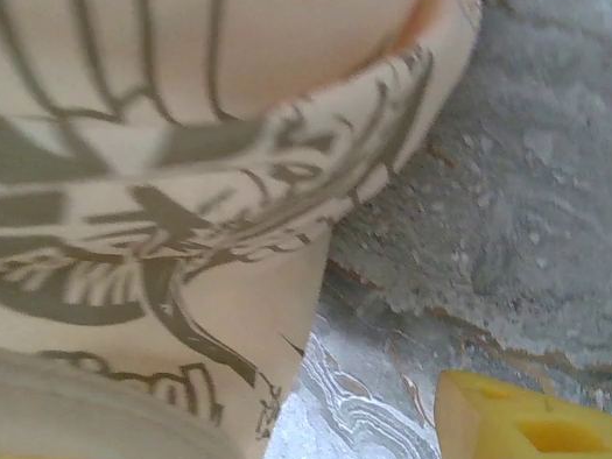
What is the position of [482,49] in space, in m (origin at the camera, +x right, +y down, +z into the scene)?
(0.055, -0.056, 0.139)

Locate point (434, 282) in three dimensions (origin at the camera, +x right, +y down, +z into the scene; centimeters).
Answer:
(4.0, 1.6, 14.1)

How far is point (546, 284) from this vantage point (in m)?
0.12

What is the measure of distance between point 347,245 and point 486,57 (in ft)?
0.25

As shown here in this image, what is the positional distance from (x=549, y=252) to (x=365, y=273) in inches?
2.43

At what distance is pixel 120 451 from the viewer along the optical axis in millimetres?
64

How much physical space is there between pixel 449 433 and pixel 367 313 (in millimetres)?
72

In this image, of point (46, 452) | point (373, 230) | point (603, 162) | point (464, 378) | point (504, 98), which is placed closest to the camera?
point (46, 452)

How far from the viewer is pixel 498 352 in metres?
0.12

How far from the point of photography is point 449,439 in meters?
0.09

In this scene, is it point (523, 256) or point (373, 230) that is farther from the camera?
point (373, 230)

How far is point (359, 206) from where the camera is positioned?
16.7 cm

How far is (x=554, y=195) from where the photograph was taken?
0.388ft

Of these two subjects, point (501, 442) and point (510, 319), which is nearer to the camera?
point (501, 442)

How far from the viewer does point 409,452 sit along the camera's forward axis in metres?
0.14

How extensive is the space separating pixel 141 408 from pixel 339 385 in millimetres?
99

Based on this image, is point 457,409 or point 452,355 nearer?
point 457,409

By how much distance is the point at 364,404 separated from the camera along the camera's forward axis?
154 mm

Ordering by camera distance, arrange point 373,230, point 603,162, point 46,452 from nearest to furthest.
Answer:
point 46,452, point 603,162, point 373,230

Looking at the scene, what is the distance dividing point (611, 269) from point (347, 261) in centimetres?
8.4

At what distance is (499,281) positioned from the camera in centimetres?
12.6

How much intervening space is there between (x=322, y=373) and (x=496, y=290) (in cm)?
7.4

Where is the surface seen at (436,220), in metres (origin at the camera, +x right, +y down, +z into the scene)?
(0.041, -0.003, 0.143)
